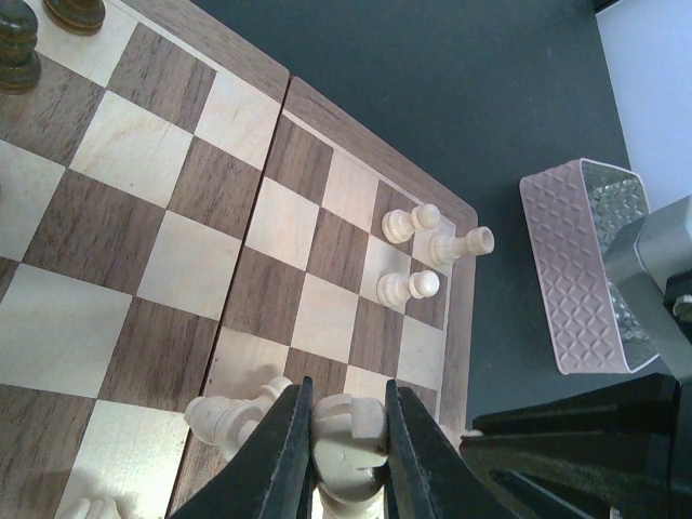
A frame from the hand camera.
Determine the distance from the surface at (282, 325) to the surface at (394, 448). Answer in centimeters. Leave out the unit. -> 10.0
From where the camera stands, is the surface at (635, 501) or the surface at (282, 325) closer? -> surface at (635, 501)
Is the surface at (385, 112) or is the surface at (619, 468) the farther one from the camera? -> surface at (385, 112)
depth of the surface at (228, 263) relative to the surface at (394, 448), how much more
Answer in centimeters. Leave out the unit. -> 8.5
